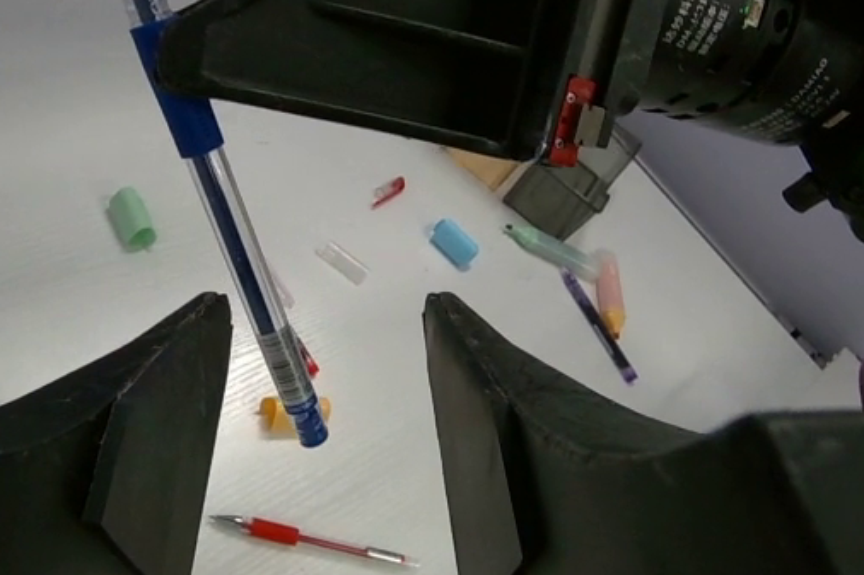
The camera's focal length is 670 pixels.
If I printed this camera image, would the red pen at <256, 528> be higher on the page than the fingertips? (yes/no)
no
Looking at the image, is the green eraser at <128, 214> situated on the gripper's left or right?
left
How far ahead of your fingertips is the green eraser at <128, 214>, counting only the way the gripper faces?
22.3cm
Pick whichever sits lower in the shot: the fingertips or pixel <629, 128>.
the fingertips
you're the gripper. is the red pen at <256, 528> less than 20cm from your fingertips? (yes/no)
no
